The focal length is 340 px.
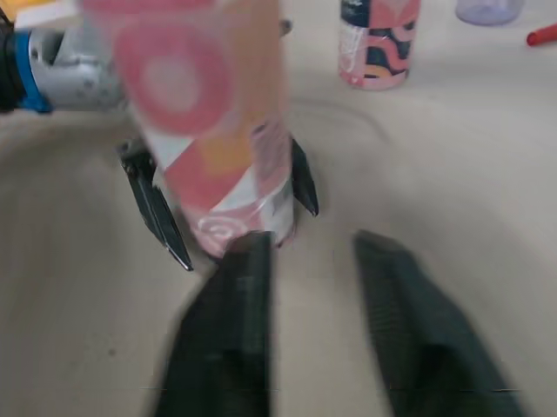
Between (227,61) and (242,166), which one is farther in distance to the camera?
(242,166)

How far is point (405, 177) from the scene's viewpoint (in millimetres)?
223

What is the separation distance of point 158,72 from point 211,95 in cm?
1.6

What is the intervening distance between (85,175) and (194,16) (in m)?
0.203

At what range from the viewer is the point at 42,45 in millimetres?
235

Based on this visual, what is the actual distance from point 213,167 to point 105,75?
0.169 metres

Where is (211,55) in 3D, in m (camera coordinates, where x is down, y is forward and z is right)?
(-0.045, 0.098, -0.020)

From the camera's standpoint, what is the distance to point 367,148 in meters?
0.246

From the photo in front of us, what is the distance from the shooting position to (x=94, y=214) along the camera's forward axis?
22.2cm

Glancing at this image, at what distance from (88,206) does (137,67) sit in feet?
0.525

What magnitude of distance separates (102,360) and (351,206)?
0.155 m

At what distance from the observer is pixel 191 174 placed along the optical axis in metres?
0.134

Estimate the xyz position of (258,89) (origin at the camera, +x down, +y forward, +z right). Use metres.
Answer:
(-0.040, 0.114, -0.007)

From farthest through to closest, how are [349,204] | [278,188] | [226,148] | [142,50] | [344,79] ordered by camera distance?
[344,79] → [349,204] → [278,188] → [226,148] → [142,50]

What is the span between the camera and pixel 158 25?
0.090 m

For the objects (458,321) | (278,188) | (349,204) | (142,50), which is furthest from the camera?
(349,204)

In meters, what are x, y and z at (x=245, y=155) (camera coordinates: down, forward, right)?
(-0.021, 0.130, -0.013)

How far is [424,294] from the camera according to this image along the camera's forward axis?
0.067m

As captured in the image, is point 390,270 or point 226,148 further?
point 226,148

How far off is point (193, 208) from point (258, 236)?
2.86 inches

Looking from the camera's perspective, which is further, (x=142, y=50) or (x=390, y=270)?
(x=142, y=50)

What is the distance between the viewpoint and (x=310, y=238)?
19.6cm

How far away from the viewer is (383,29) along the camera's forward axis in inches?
10.29
